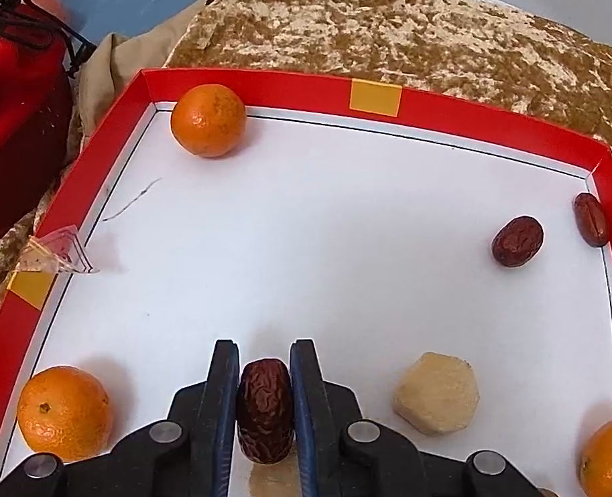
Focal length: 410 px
From the camera's point of view, is pixel column 478, row 41 or pixel column 588, row 264 farther away?
a. pixel column 478, row 41
b. pixel column 588, row 264
Answer: a.
Depth comparison between pixel column 67, row 263 and pixel column 290, row 80: which is farther?
a. pixel column 67, row 263
b. pixel column 290, row 80
Answer: b.
Can you tell how far pixel column 181, row 158 is from the camera?
a. 10 cm
b. 19 cm
c. 39 cm
d. 5 cm
Answer: b.
Depth estimate for pixel column 497, row 245, please.
a. 5 cm
b. 11 cm
c. 16 cm
d. 7 cm
Answer: c.
Find the distance between pixel column 387, row 248 and the camera.
a. 17 cm
b. 25 cm
Answer: a.
